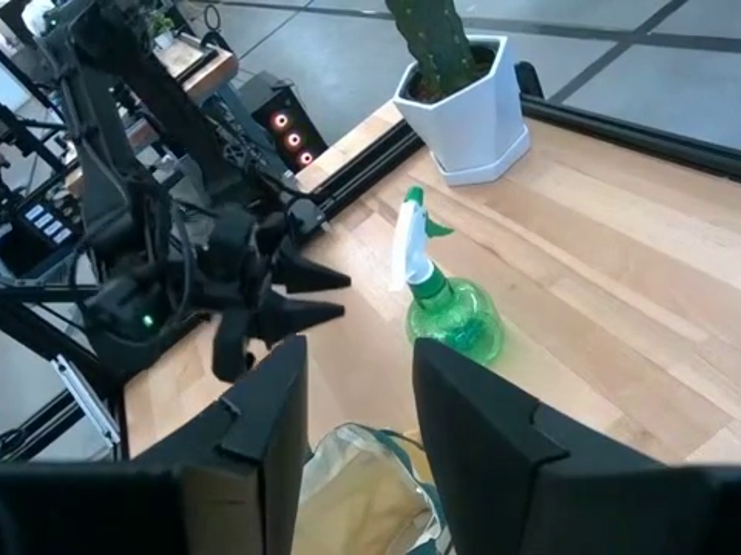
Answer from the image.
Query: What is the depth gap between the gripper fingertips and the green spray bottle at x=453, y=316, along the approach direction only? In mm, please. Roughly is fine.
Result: 321
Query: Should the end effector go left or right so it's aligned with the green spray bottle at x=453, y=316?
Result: right
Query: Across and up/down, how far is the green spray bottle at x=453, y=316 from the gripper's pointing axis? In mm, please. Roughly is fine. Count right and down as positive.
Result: 112, 142
